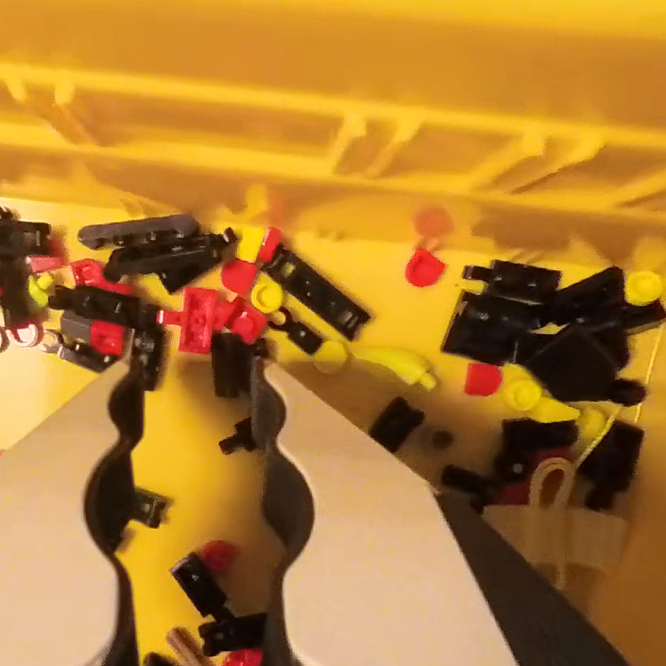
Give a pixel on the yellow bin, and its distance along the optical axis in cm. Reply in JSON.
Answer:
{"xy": [188, 32], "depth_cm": 7.4}

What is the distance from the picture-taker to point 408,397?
17.1cm

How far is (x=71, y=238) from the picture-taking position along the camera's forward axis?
0.159m

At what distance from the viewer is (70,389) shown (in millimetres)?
160

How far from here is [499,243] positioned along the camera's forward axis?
0.157 m

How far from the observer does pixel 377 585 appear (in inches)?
3.12

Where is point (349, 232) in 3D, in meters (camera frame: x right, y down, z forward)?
(0.002, -0.022, 0.160)

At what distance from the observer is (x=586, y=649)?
0.075 meters

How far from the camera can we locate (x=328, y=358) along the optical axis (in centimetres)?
16.5

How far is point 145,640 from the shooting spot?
16.5cm
